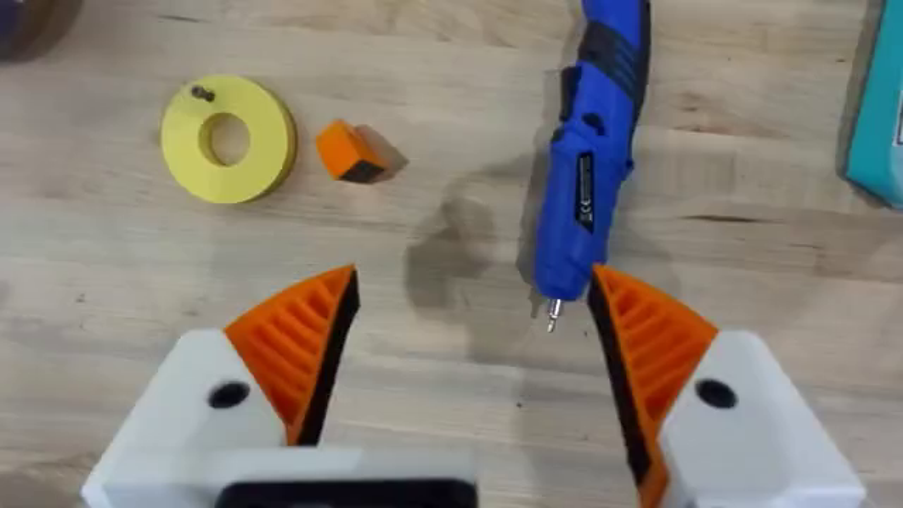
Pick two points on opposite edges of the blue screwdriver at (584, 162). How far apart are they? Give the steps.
Actual size ≈ 5.4 cm
Edge pixels: (547, 156), (629, 171)
Apparent size = √((629 - 547)² + (171 - 156)²) = 83 px
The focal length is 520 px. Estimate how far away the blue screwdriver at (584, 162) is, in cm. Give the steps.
Distance from the camera = focal length × actual size / apparent size = 520 × 5.4 / 83 = 33.8 cm
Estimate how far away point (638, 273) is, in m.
0.375
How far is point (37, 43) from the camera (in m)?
0.371
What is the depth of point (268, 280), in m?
0.383
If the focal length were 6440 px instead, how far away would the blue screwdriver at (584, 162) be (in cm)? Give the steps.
Distance from the camera = focal length × actual size / apparent size = 6440 × 5.4 / 83 = 419.0 cm
